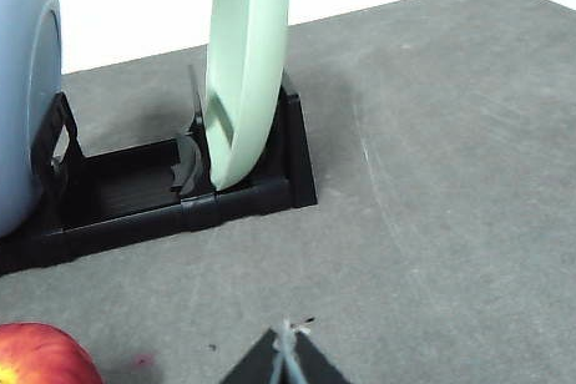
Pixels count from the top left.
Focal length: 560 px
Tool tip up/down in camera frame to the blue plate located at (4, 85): up
